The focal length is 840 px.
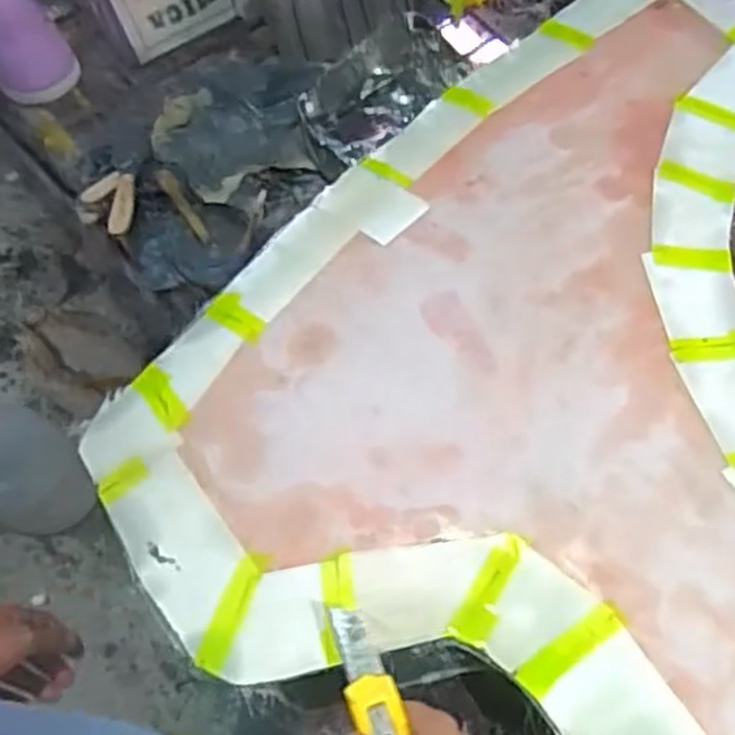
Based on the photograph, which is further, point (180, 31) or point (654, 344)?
point (180, 31)

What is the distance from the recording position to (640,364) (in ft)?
1.728

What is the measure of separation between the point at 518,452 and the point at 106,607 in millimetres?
1122

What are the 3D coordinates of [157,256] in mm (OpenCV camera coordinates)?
(-192, -105, 836)

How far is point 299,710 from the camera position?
4.441 ft

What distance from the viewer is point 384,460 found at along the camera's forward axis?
0.531m

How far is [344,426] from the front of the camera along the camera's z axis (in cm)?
54.9

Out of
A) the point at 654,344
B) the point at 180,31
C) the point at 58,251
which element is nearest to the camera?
the point at 654,344

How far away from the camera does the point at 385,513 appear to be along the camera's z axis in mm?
517

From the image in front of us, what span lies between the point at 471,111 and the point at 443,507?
12.73 inches

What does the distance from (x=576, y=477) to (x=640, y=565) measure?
0.065m

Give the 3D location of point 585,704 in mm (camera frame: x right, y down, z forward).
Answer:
(121, 185, 450)

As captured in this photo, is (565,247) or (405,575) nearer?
(405,575)

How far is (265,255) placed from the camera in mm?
630

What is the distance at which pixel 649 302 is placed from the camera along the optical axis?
21.51 inches

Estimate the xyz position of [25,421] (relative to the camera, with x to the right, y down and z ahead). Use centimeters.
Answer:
(-53.5, 8.5, 145.8)

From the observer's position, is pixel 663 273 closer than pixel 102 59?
Yes

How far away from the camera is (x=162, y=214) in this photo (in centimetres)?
86.1

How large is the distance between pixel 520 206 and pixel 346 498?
0.246m

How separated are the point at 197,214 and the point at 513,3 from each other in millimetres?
450

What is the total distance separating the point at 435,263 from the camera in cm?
59.3

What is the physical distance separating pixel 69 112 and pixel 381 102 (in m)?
0.347

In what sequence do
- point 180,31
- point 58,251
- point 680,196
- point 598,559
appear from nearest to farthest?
point 598,559 < point 680,196 < point 180,31 < point 58,251
